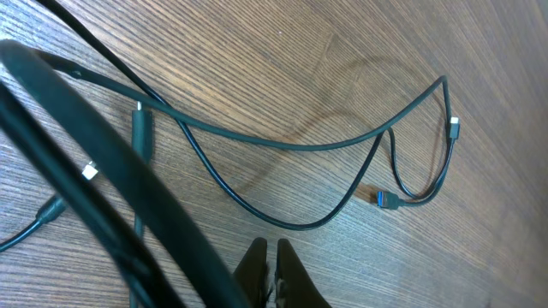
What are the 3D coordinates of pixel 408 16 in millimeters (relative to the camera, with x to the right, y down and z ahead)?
(120, -125, 248)

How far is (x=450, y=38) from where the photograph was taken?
286 millimetres

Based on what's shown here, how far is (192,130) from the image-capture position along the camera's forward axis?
0.512ft

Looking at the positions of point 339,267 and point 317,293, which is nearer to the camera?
point 317,293

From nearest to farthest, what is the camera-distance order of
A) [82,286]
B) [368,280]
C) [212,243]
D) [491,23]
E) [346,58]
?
1. [82,286]
2. [212,243]
3. [346,58]
4. [368,280]
5. [491,23]

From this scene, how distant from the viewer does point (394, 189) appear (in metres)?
0.25

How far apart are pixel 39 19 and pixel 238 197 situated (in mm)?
127

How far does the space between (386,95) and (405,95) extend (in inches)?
1.07

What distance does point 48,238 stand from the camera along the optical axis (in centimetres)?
12.5

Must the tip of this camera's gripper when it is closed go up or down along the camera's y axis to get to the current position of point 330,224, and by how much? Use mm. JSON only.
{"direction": "down", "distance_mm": 20}

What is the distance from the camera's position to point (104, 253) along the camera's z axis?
0.450 ft

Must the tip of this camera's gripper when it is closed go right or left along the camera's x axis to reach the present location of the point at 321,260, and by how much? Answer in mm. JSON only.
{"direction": "right", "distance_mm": 37}

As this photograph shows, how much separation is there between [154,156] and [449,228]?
0.32 meters

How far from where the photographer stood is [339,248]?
0.22m

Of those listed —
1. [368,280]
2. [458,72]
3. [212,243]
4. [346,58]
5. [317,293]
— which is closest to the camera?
[317,293]

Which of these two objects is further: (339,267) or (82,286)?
(339,267)

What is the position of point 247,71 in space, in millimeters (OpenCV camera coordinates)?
(-17, -51, 171)

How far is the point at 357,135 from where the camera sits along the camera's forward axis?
224 mm

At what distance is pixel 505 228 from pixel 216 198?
433 millimetres

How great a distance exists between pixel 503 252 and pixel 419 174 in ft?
0.81

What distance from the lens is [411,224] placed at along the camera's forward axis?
27.0 centimetres

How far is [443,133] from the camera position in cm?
29.0

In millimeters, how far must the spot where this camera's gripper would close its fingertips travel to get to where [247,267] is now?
25

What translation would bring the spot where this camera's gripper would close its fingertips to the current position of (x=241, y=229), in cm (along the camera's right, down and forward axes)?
(-2.0, 1.4, 8.0)

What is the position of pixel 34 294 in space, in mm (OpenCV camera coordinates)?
(-108, 63, 124)

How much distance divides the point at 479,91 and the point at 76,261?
40.7 centimetres
